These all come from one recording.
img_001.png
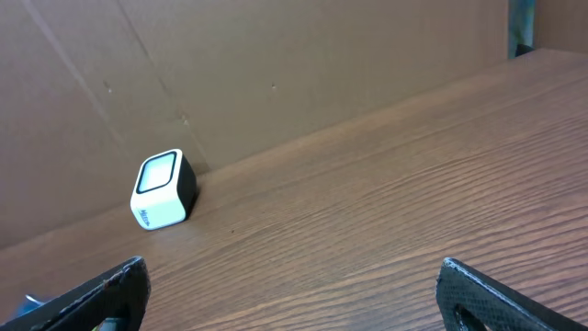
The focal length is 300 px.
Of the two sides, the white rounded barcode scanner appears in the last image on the left.
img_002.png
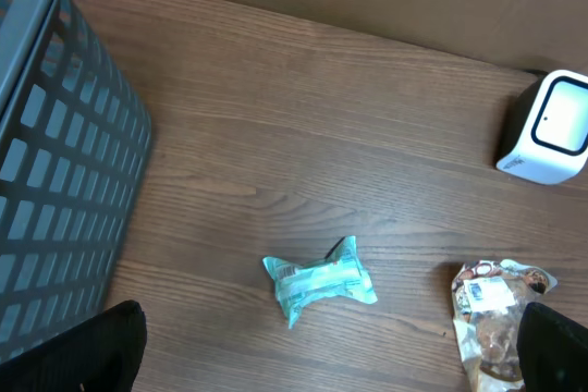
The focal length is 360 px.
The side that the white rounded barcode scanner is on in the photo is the right.
